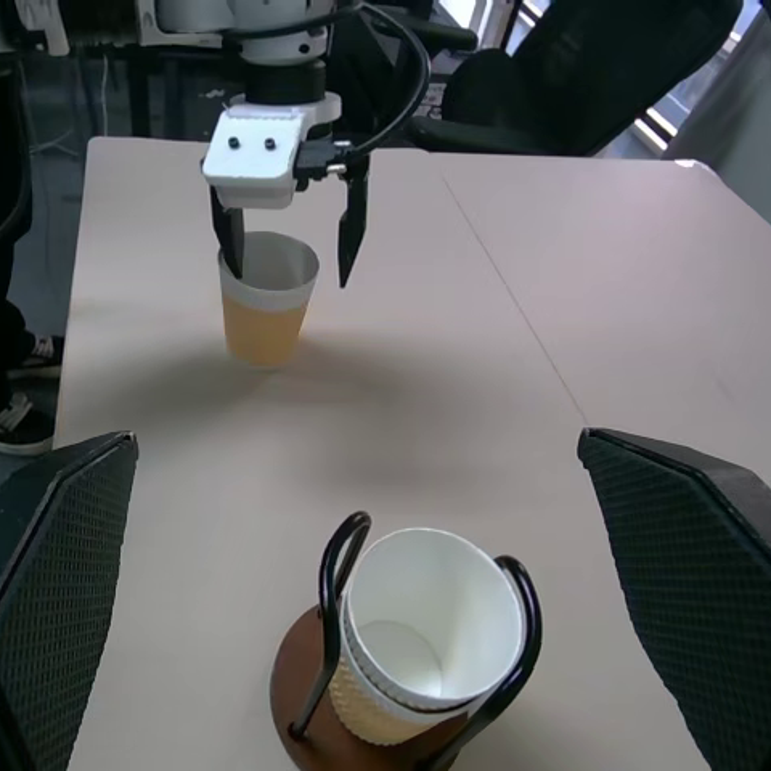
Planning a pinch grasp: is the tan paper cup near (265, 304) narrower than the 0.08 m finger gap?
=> Yes.
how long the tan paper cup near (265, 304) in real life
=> ~0.095 m.
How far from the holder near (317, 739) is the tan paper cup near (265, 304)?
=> ~0.256 m.
